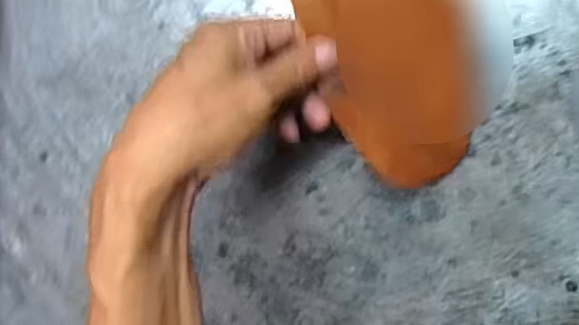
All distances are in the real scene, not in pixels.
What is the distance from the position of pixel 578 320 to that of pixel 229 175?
251mm

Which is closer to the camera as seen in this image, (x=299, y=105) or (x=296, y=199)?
(x=299, y=105)

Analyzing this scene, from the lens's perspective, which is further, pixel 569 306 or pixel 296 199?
pixel 296 199

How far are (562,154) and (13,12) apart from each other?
38.7 centimetres

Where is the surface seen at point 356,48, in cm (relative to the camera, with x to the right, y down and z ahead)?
(4.0, -6.7, 35.1)

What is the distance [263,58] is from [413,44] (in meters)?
0.092

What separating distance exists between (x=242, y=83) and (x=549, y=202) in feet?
0.685

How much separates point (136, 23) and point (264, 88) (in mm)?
162

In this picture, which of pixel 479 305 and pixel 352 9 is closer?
pixel 352 9

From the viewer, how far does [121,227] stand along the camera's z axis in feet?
0.960

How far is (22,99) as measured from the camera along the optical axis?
474 millimetres

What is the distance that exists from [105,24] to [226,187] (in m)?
0.140

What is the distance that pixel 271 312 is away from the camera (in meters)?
0.452

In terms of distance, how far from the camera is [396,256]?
410 millimetres

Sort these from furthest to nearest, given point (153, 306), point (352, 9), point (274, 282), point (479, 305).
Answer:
point (274, 282), point (479, 305), point (352, 9), point (153, 306)

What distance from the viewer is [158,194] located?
0.295 m

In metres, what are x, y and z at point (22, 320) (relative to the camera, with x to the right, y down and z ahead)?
(-0.194, 0.115, 0.513)

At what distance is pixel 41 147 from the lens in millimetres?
479

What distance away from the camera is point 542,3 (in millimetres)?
351

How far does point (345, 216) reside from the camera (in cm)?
41.8

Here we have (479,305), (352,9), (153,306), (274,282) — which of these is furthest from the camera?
(274,282)

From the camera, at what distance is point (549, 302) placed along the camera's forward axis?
0.381 meters

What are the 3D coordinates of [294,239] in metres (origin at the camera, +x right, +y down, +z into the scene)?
(0.006, 0.052, 0.435)
